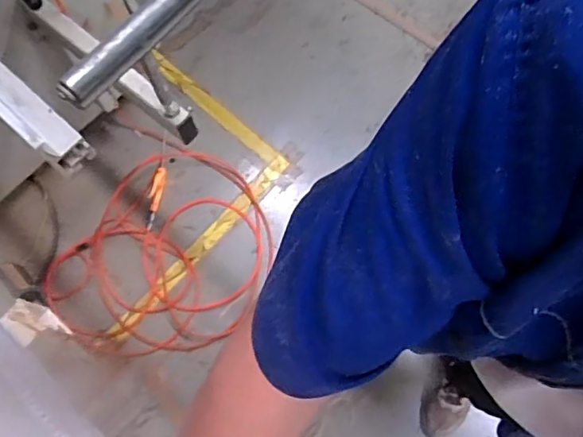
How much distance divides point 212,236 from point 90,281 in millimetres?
382

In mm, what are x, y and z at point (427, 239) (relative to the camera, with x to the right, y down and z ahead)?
(59, 9, 229)

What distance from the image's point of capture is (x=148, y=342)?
1480mm

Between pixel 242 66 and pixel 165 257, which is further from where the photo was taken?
pixel 242 66

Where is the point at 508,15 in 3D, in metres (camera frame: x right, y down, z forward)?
(0.076, -0.071, 0.187)

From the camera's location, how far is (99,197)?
5.409 ft

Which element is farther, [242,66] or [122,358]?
[242,66]

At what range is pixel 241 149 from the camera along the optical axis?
1688mm

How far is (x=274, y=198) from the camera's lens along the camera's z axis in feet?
5.322

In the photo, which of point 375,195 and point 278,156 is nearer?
point 375,195

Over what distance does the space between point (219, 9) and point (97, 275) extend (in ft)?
3.179

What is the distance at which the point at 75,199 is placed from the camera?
161.9 centimetres

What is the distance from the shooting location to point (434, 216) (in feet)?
0.726

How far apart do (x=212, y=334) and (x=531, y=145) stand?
138.0cm

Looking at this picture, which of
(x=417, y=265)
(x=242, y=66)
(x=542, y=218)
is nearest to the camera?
(x=542, y=218)

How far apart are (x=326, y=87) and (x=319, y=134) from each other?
219mm

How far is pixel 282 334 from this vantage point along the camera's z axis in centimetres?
29.6

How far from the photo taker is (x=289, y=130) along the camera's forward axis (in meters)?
1.739

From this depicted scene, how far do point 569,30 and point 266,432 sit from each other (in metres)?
0.271

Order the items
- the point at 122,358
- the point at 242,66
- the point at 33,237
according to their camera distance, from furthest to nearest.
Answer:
1. the point at 242,66
2. the point at 33,237
3. the point at 122,358

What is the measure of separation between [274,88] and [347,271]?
5.315 feet

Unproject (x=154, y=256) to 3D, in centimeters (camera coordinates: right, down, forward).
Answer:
(-40.1, 11.1, 155.5)

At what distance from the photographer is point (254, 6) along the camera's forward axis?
5.970 ft
